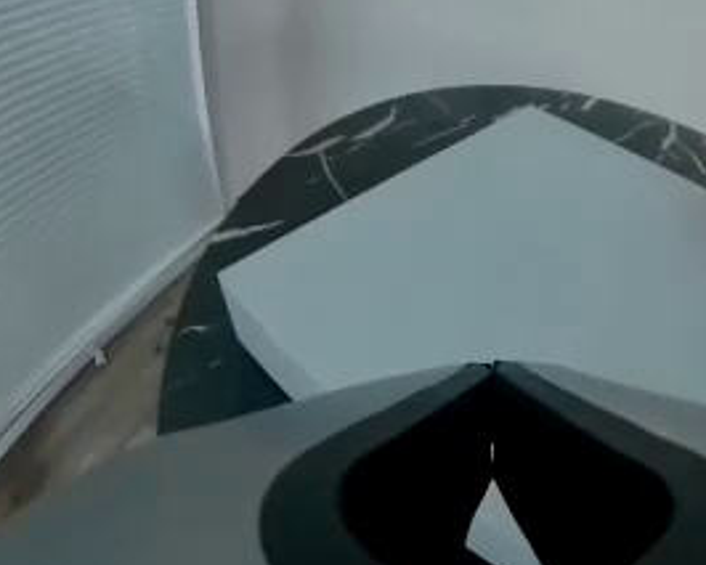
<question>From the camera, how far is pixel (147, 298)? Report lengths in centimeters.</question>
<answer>Roughly 109.3 centimeters</answer>
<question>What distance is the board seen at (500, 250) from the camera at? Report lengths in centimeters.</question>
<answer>Roughly 21.5 centimeters</answer>
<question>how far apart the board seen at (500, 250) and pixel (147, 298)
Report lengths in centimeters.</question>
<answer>Roughly 107.4 centimeters</answer>
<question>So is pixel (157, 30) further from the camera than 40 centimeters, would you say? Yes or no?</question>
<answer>Yes</answer>
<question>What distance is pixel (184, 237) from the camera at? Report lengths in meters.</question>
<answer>Roughly 1.164 meters</answer>
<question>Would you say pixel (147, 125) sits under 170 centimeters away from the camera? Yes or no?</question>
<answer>Yes</answer>
